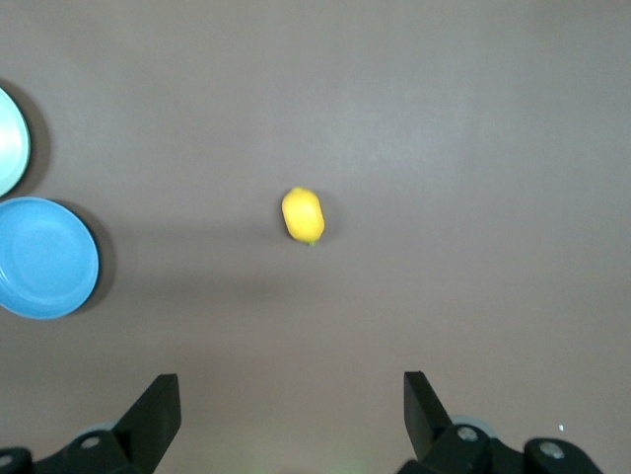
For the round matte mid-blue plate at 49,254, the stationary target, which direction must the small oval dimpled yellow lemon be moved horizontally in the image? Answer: left
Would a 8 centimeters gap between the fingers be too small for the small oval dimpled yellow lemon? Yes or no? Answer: no
